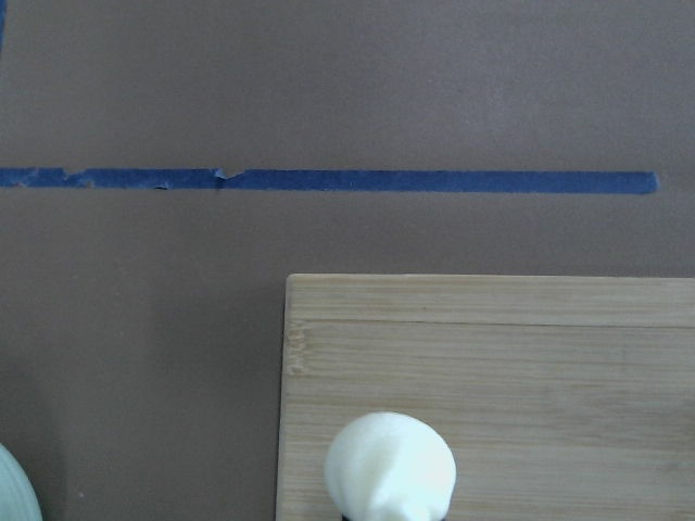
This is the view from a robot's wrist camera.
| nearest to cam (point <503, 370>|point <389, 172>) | Point <503, 370> |
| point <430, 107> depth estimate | 0.236 m |
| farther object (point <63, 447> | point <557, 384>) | Point <63, 447> |
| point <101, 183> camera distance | 0.246 m |
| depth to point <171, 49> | 0.253 m |
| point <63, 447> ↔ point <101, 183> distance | 0.125 m |
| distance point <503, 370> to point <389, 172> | 0.101 m |
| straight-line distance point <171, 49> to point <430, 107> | 0.134 m |
